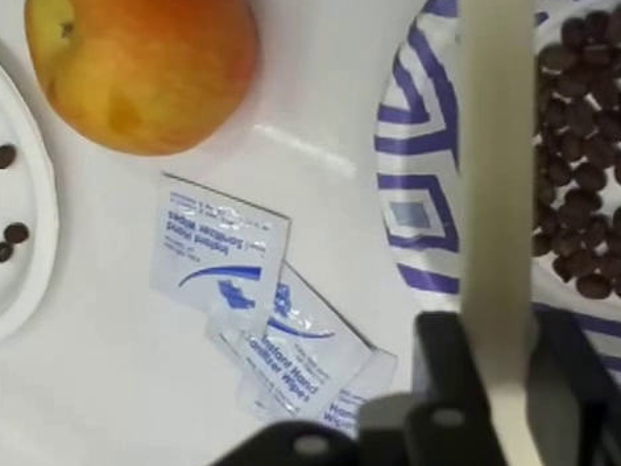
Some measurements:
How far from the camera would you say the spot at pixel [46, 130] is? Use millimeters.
I'd estimate 405 millimeters.
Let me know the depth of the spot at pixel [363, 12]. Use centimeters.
Maybe 32.8 centimeters.
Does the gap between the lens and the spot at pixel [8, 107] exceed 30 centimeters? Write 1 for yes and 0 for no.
1
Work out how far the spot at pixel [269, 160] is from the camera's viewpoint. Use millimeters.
It's roughly 361 millimeters from the lens.
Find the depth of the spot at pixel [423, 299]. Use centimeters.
Roughly 30.6 centimeters from the viewpoint.
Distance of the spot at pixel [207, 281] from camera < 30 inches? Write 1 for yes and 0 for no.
1
